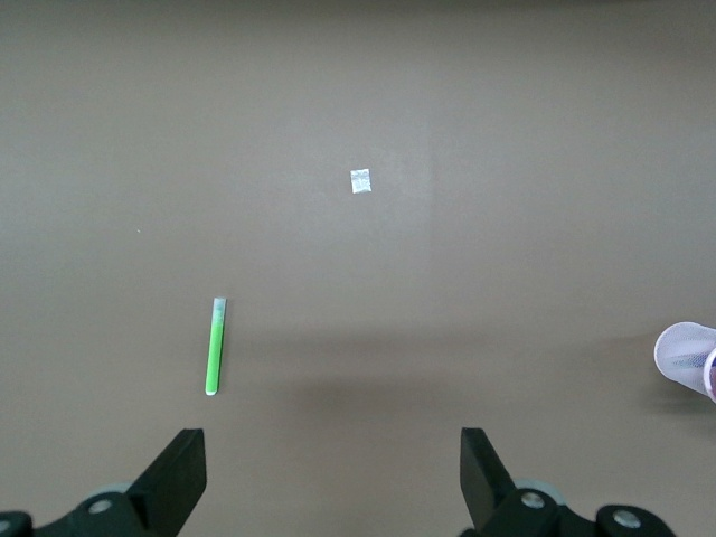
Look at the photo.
Input: Along the viewing direction, how far away is the small white scrap @ (360, 179)?
[a] 0.152 m
[b] 0.569 m
[c] 0.078 m
[d] 0.294 m
Output: b
Input: Distance of point (121, 219) relative to the small white scrap @ (360, 179)?
[a] 0.327 m
[b] 0.693 m
Output: a
Input: Report the depth value at point (25, 27).
[a] 2.470 m
[b] 0.566 m
[c] 1.182 m
[d] 5.159 m
Output: b
Input: camera to point (584, 387) distance pls
[a] 0.271 m
[b] 1.232 m
[c] 0.578 m
[d] 0.127 m
Output: c
Input: So is point (489, 178) further from the camera than 0.36 m, would you say?
[a] No
[b] Yes
Output: b
